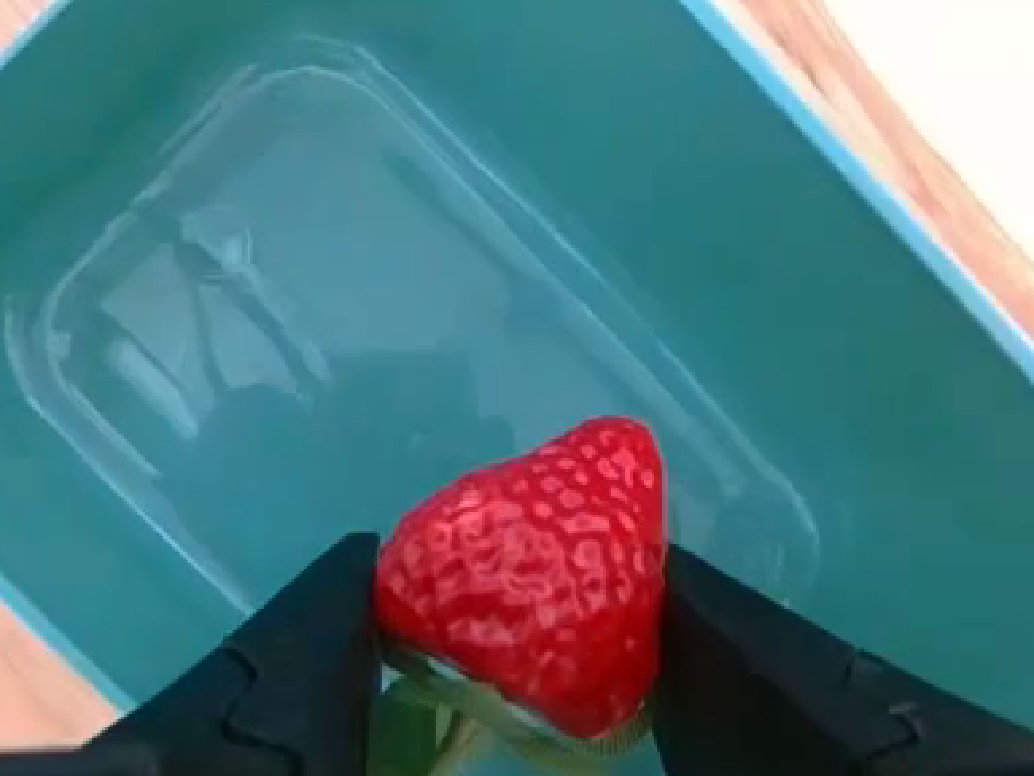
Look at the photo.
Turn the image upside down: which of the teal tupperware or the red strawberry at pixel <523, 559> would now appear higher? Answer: the red strawberry
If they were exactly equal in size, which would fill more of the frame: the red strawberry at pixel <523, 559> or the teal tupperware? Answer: the red strawberry
